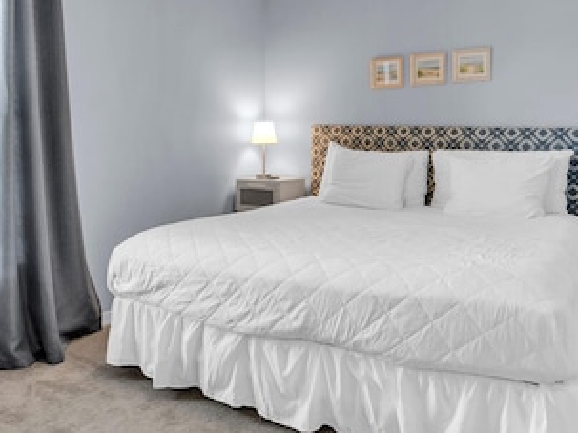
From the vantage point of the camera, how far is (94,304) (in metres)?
3.45

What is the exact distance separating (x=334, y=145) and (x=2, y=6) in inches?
90.1

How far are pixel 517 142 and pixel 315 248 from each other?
2.02 metres

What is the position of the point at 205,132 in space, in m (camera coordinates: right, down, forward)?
(-0.63, -0.65, 4.30)

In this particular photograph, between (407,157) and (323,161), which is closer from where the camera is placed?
(407,157)

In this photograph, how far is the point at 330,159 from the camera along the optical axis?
4069mm

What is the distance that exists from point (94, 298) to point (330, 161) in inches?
70.3

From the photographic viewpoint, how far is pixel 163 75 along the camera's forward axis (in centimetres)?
386

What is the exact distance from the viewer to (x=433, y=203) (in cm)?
379

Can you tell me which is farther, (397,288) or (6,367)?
(6,367)

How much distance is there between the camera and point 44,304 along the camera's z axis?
3004mm

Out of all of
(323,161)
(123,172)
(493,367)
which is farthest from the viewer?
(323,161)

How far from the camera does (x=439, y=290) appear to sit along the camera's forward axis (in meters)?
1.91

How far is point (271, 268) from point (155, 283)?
596 mm

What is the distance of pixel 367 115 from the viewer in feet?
14.4

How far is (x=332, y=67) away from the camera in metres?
4.50

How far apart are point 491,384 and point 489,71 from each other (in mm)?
2557

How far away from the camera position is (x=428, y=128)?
406 cm

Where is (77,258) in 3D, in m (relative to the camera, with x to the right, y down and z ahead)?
(-1.20, 0.22, 3.31)

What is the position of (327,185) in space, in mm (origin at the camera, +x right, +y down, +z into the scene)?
(268, -230, 3987)

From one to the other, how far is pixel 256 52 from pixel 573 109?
2.50 meters

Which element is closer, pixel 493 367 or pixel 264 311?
pixel 493 367

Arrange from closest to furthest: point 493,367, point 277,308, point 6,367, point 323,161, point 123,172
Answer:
1. point 493,367
2. point 277,308
3. point 6,367
4. point 123,172
5. point 323,161
